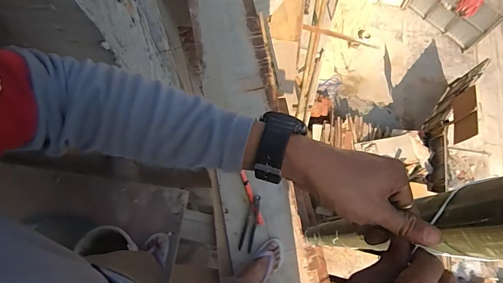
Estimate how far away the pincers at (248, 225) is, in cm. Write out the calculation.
Endpoints: (257, 194), (240, 250)
True span: about 23.9 cm
Span in the image = sqrt((257 - 240)^2 + (250 - 194)^2) = 59 px
Focal length: about 330 px
Depth = focal length * true span / span in the image = 330 * 23.9 / 59 = 133.7 cm
